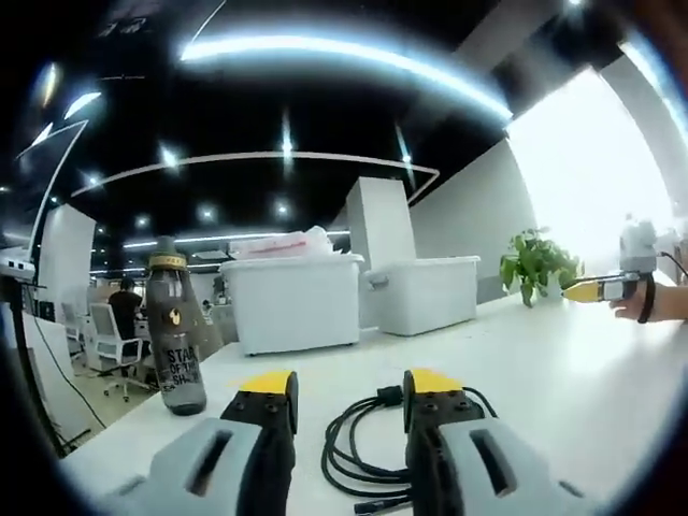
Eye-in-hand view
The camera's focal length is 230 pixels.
Q1. In terms of distance to the camera, which is greater: the dark bottle @ (175, 333) or the spot at (487, 233)?
A1. spot at (487, 233)

Q2. Is distance camera to the white bins @ (296, 296) smaller than 0.32 m?
A2. no

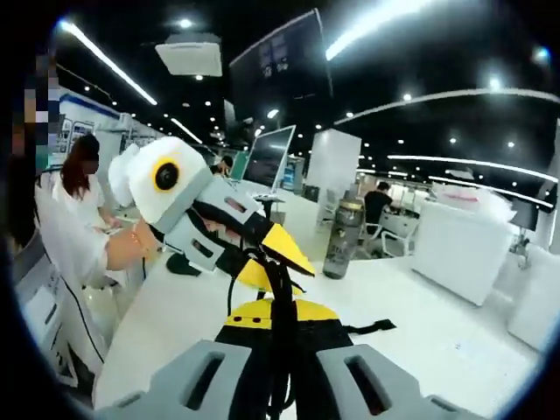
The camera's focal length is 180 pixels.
Q3. In terms of distance to the camera, which is greater: the spot at (234, 108) or the white desk @ (420, 332)?
A3. spot at (234, 108)

Q4. Is distance camera to the spot at (251, 260) smaller than 0.09 m?
A4. no

